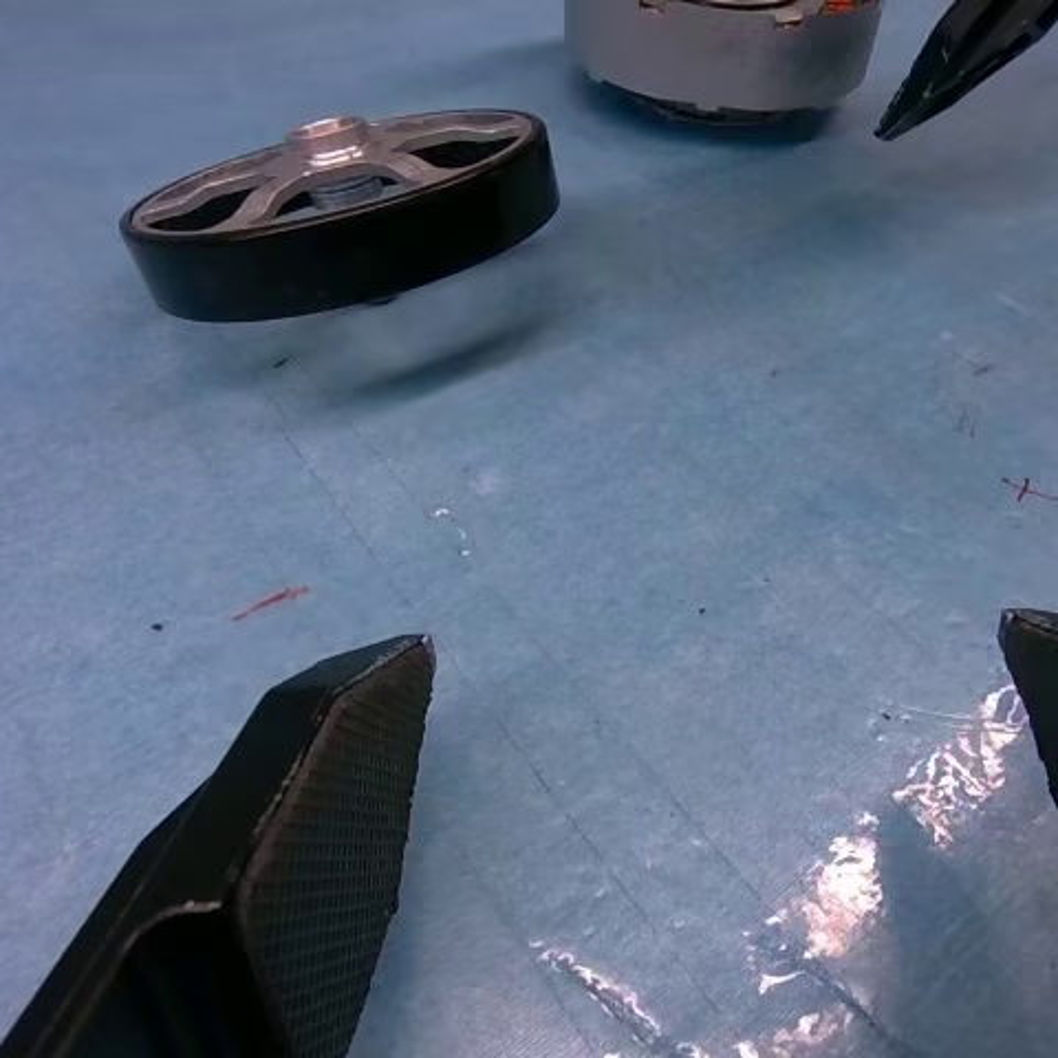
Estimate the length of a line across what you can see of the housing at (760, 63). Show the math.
Physical size ~ 8.3 cm
Opposite edges: (576, 63), (867, 63)
Size in pixels = 867 - 576 = 291 px
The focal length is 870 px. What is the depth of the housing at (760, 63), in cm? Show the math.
Depth = focal length * physical size / size in pixels = 870 * 8.3 / 291 = 24.8 cm
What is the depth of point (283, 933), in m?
0.065
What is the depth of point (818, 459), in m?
0.160
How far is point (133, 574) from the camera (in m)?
0.133
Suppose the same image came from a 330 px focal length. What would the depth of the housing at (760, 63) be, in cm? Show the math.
Depth = focal length * physical size / size in pixels = 330 * 8.3 / 291 = 9.4 cm
